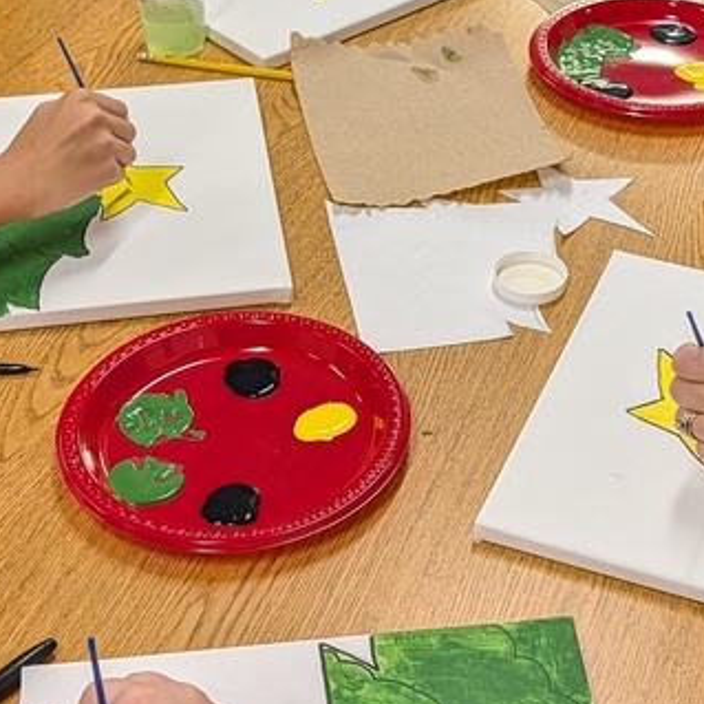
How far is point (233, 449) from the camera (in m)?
1.018
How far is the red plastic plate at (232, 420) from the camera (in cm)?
102.8
